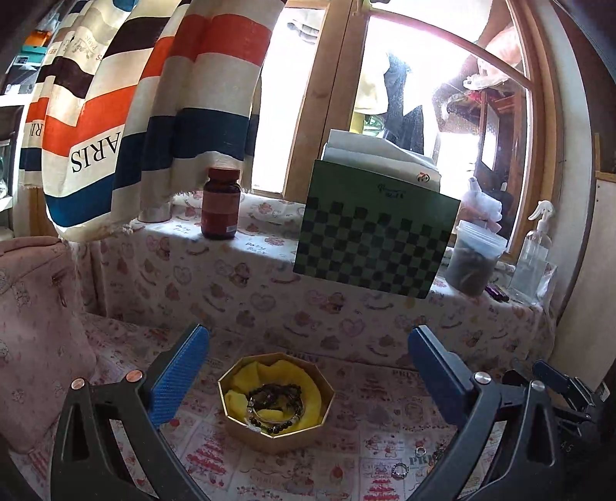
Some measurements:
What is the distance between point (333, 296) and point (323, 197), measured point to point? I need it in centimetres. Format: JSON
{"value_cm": 13.4}

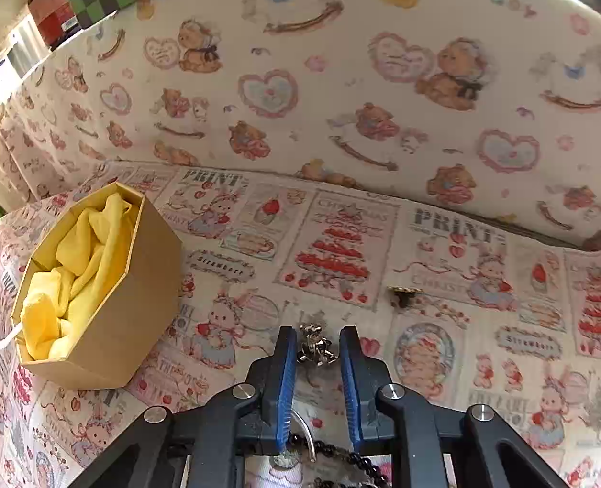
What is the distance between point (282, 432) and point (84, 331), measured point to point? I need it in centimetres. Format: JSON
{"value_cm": 9.2}

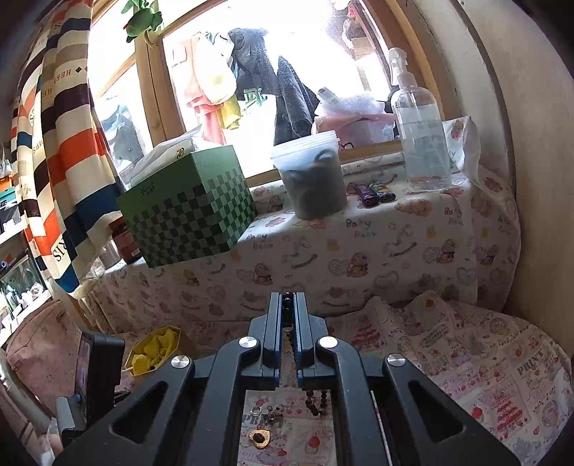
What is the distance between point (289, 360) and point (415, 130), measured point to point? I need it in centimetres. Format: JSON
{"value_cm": 35.1}

